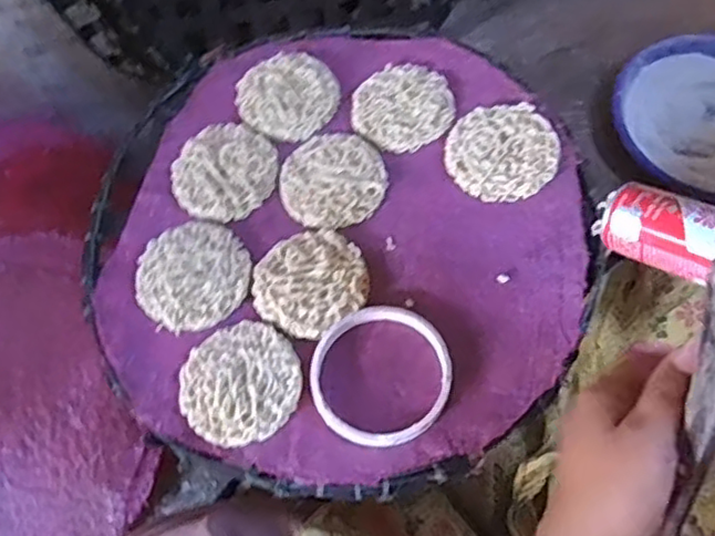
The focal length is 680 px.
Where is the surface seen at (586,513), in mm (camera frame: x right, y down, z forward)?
(104, 112, 311)

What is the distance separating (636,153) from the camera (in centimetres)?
71.2

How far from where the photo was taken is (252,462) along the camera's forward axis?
1.365ft

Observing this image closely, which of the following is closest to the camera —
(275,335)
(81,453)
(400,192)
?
(275,335)

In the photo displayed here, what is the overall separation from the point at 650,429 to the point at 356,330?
0.196m

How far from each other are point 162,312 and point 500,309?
0.226 metres

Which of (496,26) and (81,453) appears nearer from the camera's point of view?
(81,453)

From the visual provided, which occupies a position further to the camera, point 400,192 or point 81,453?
point 81,453

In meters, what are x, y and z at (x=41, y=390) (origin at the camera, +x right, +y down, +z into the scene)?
(-0.294, 0.114, 0.636)

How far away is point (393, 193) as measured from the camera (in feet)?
1.637

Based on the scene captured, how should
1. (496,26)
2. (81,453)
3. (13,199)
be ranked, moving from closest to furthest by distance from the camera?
(81,453), (13,199), (496,26)

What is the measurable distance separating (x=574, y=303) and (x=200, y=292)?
249mm

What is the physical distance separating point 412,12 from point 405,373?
475 mm

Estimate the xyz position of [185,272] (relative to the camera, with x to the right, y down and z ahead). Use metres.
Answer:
(-0.118, 0.003, 0.468)

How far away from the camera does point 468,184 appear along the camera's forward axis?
19.42 inches

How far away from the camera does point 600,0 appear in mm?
872

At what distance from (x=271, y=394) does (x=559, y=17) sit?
67.5cm

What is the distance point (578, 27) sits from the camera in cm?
88.5

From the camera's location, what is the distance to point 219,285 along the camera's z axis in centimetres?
46.6

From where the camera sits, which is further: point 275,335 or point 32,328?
point 32,328

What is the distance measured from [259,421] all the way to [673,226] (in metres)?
0.258

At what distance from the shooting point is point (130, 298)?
47.1 centimetres

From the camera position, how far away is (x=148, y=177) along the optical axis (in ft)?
1.673
